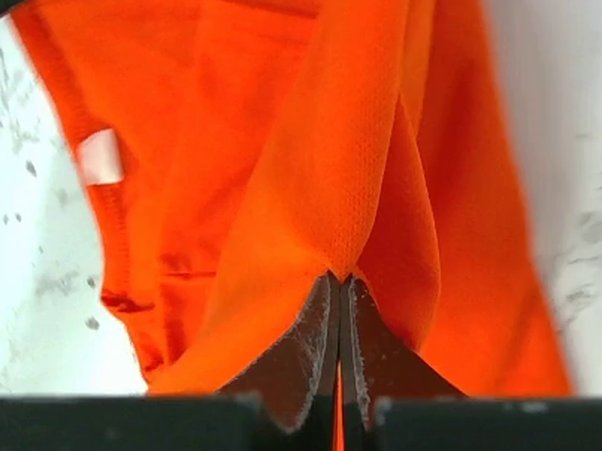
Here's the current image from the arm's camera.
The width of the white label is 2.0 centimeters.
